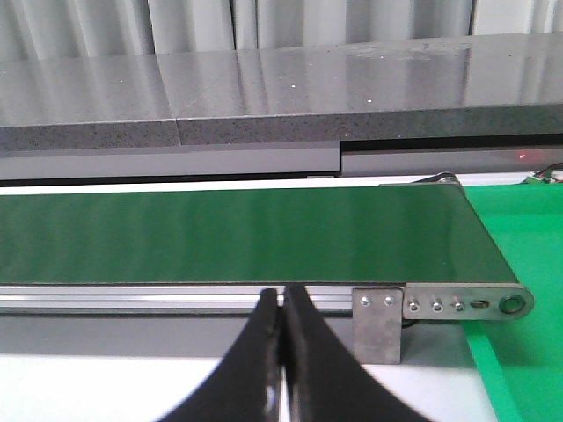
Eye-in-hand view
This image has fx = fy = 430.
Input: At which pixel can you see a bolted bracket, and how far away, in metres?
Output: <440, 303>, 0.287 m
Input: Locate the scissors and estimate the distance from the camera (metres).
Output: not in the image
Input: If I'm looking through this camera, how far away is the bright green mat, in metres?
Output: 0.446
